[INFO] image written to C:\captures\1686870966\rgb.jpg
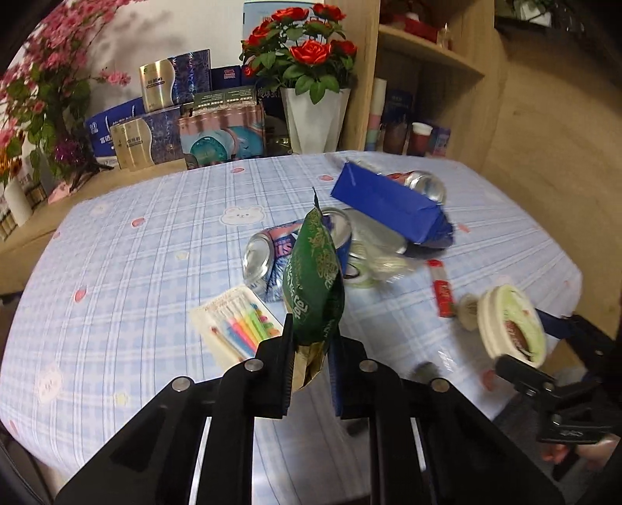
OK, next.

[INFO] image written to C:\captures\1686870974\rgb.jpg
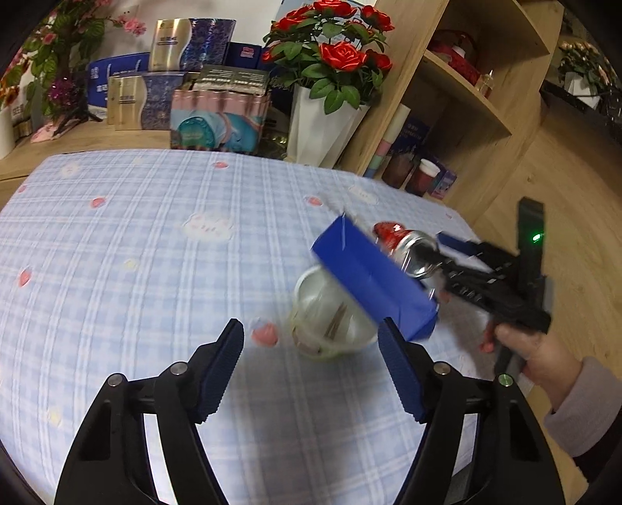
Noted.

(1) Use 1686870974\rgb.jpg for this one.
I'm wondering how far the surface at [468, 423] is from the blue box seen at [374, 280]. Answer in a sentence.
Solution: The blue box seen at [374, 280] and the surface at [468, 423] are 251 mm apart.
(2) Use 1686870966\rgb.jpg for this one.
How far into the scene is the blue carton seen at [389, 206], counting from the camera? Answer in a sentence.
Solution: Measured from the camera, the blue carton seen at [389, 206] is 214 mm away.
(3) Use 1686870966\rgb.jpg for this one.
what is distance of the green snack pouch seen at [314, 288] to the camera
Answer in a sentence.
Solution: The green snack pouch seen at [314, 288] lies at roughly 93 mm from the camera.
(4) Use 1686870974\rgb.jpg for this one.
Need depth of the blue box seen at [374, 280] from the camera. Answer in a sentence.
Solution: The range from the camera to the blue box seen at [374, 280] is 183 mm.
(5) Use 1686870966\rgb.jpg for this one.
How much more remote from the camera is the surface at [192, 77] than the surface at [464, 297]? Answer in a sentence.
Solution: How much farther the surface at [192, 77] is than the surface at [464, 297] from the camera: 223 mm.
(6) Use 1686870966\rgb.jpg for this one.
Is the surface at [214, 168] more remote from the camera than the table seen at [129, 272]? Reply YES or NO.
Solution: YES
